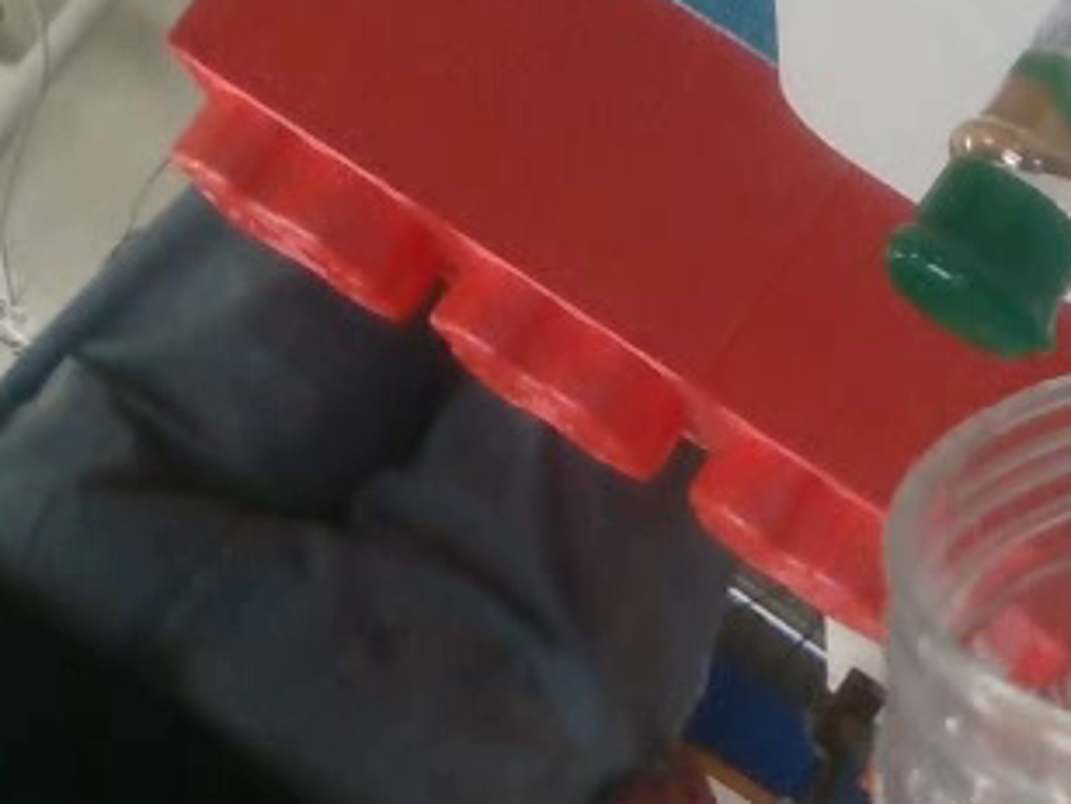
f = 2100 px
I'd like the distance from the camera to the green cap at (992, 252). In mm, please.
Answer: Looks like 387 mm.
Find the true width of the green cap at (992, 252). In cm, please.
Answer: Best guess: 3.1 cm.
